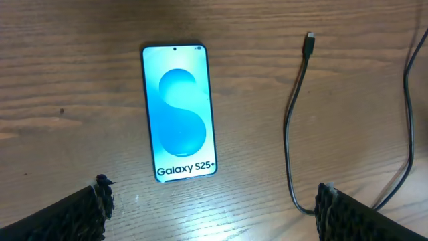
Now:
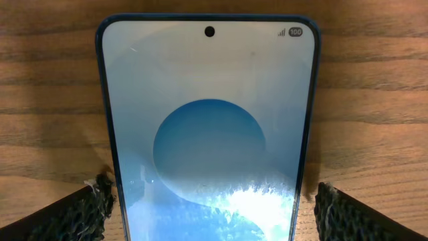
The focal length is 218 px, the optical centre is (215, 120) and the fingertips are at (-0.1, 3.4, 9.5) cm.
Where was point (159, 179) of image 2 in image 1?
[162, 98]
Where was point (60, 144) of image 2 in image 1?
[124, 90]
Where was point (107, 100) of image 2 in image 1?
[143, 72]
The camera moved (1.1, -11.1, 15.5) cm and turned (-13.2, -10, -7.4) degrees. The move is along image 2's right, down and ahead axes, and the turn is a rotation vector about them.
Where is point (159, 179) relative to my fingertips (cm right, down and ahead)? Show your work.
Same point in image 1: (162, 98)
Lens distortion: small
With the camera's turn undone = (162, 98) rotated by (13.2, 10, 7.4) degrees = (206, 42)
Disparity in y = 42 - 179 = -137 px
Pixels from centre = 42 - 120 = -78 px
Depth = (focal length * move down - pixels from centre * move ahead) / disparity = (218 * (-11.1) - (-78) * 15.5) / (-137) = (-2419.8 - (-1209)) / (-137) = -1210.8 / (-137) = 8.8 cm
Right of the camera = (x - centre x) * depth / focal length = (159 - 215) * 8.8 / 218 = -2.3 cm
Down from the camera = (y - centre y) * depth / focal length = (179 - 120) * 8.8 / 218 = 2.4 cm
Offset = (right, down, depth) - fingertips = (-2.3, 2.4, 8.8) - (-0.1, 3.4, 9.5) = (-2.2, -1.0, -0.7) cm
Between the fingers? maybe
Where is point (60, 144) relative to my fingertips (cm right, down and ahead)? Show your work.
Same point in image 1: (124, 90)
Lens distortion: small
With the camera's turn undone = (124, 90) rotated by (13.2, 10, 7.4) degrees = (170, 30)
Disparity in y = 30 - 144 = -114 px
Pixels from centre = 30 - 120 = -90 px
Depth = (focal length * move down - pixels from centre * move ahead) / disparity = (218 * (-11.1) - (-90) * 15.5) / (-114) = (-2419.8 - (-1395)) / (-114) = -1024.8 / (-114) = 9.0 cm
Right of the camera = (x - centre x) * depth / focal length = (60 - 215) * 9.0 / 218 = -6.4 cm
Down from the camera = (y - centre y) * depth / focal length = (144 - 120) * 9.0 / 218 = 1.0 cm
Offset = (right, down, depth) - fingertips = (-6.4, 1.0, 9.0) - (-0.1, 3.4, 9.5) = (-6.3, -2.4, -0.5) cm
Between the fingers? no
